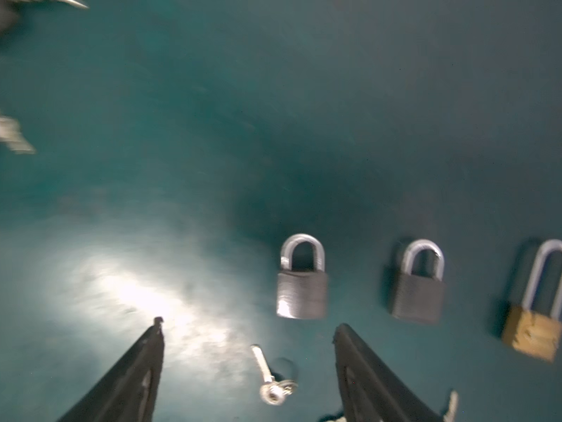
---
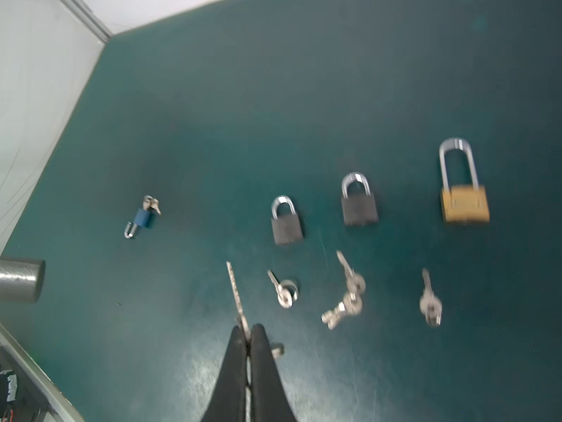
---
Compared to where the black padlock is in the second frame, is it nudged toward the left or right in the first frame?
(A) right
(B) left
(A)
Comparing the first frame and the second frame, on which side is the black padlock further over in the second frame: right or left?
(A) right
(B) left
(B)
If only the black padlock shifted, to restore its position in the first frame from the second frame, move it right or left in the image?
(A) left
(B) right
(B)
